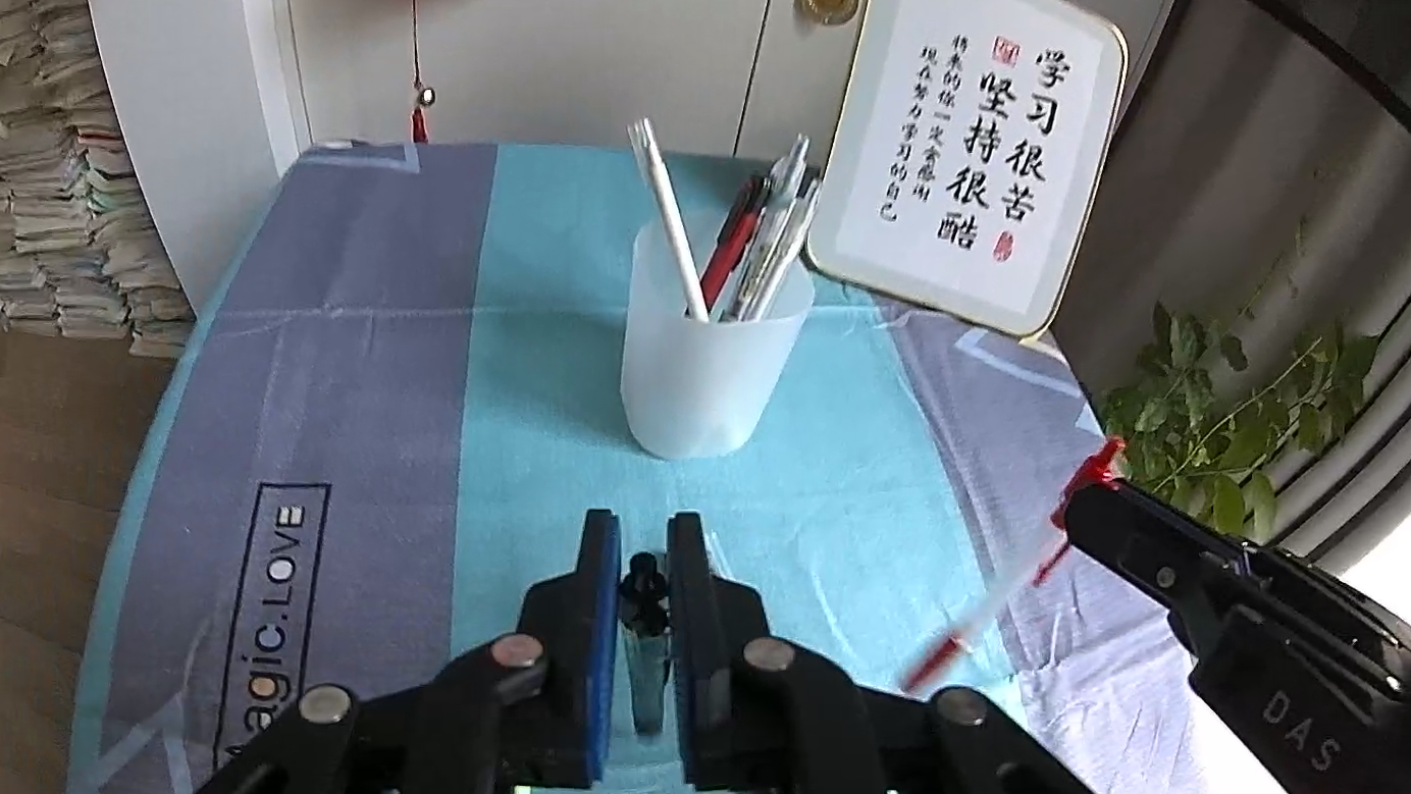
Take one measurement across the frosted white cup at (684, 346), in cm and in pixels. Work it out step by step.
Actual size: about 6.8 cm
Opposite edges: (626, 329), (780, 374)
Size in pixels = sqrt((780 - 626)^2 + (374 - 329)^2) = 160 px
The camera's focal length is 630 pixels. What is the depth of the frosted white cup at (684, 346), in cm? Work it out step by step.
Distance = focal length * actual size / size in pixels = 630 * 6.8 / 160 = 26.8 cm
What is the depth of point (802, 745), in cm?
6.2
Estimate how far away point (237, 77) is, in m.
0.512
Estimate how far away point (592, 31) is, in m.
0.584
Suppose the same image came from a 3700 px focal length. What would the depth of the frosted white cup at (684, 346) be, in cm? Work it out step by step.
Distance = focal length * actual size / size in pixels = 3700 * 6.8 / 160 = 157.2 cm
